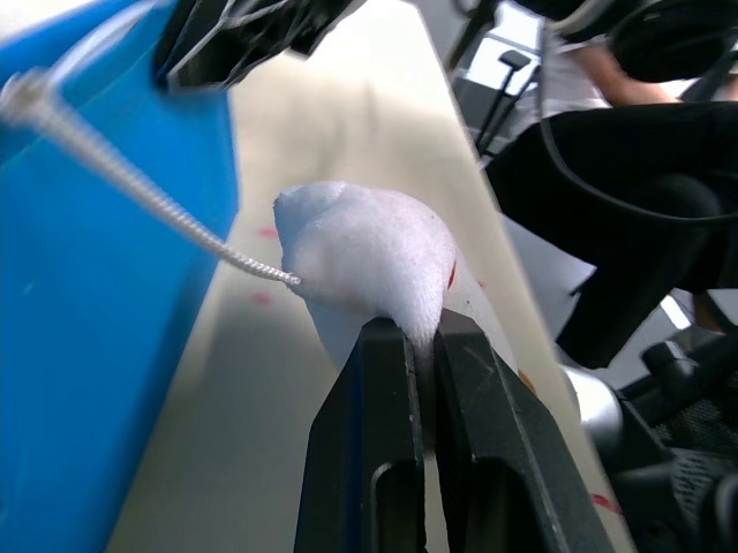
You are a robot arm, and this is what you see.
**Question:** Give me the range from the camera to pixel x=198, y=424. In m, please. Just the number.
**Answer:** 0.126

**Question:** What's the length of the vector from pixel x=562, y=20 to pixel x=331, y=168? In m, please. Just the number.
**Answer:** 0.147

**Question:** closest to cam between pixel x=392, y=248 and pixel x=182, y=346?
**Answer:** pixel x=392, y=248

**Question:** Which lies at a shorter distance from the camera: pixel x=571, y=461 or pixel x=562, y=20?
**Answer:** pixel x=571, y=461

